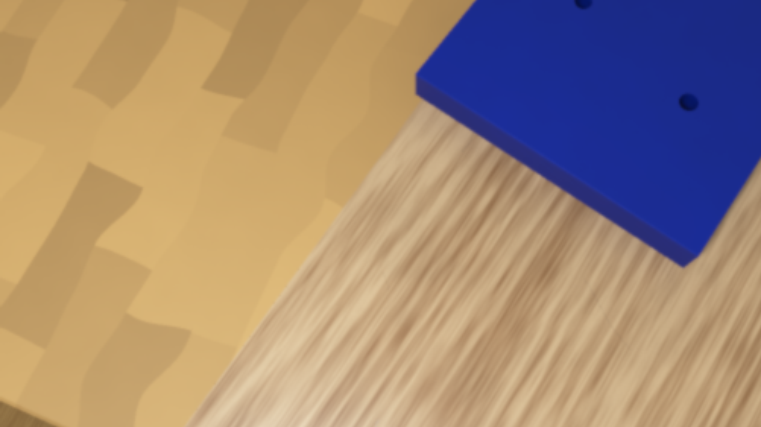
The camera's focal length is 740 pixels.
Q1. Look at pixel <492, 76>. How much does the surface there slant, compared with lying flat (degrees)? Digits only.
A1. 0

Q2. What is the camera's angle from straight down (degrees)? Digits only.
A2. 19

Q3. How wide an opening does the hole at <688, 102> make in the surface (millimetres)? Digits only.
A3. 10

